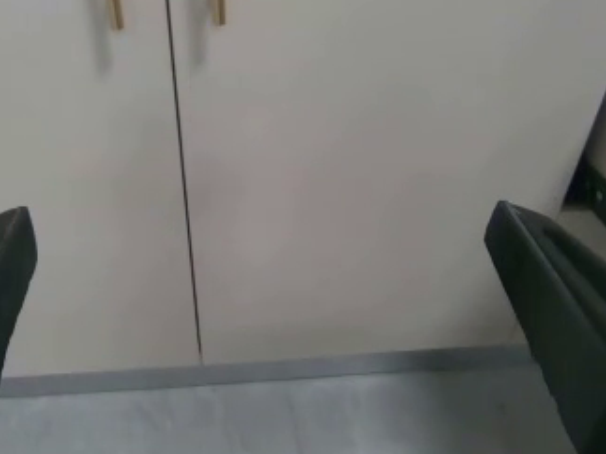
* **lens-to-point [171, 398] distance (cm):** 89
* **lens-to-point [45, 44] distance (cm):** 50
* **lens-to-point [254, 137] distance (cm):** 59
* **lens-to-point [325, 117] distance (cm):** 59
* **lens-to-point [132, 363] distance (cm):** 77
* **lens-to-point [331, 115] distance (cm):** 59
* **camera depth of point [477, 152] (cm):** 64
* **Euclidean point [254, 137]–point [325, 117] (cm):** 7
